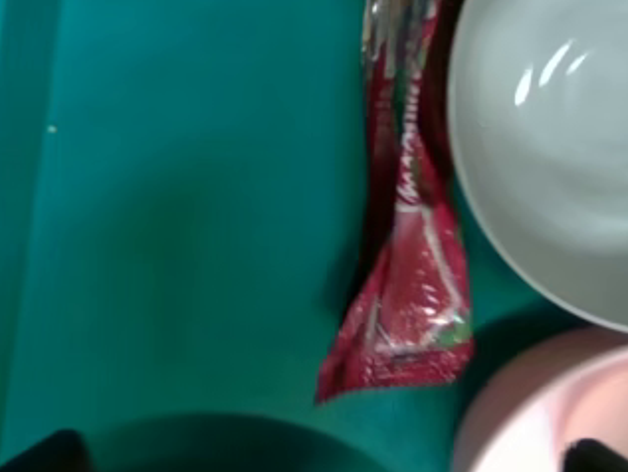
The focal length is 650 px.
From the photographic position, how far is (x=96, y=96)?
0.194m

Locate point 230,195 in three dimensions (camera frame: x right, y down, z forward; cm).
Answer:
(-2.5, -1.2, 19.9)

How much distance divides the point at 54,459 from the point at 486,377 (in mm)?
154

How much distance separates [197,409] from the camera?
21.2 cm

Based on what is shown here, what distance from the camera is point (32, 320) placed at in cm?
20.7

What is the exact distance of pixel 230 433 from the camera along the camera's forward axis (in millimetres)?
213

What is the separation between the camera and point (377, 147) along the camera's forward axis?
6.93 inches

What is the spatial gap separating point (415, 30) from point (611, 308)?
0.086 metres

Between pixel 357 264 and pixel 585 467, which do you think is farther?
pixel 357 264

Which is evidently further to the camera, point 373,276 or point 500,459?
point 500,459

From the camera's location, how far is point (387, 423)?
0.696ft

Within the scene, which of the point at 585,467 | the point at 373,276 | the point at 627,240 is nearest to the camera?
the point at 585,467

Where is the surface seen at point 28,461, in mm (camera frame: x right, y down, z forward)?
(-36, 28, 81)

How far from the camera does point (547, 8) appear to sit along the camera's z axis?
0.181 metres

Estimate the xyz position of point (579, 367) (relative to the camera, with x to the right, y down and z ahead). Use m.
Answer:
(0.066, 0.033, 0.159)

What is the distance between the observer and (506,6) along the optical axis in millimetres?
178

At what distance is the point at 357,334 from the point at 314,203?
1.70 inches

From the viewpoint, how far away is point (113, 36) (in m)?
0.191

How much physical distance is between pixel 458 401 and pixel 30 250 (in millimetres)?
145

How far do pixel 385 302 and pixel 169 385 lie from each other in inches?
3.17

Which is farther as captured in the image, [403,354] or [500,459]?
[500,459]

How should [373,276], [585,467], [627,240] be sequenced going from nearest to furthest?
[585,467] < [373,276] < [627,240]
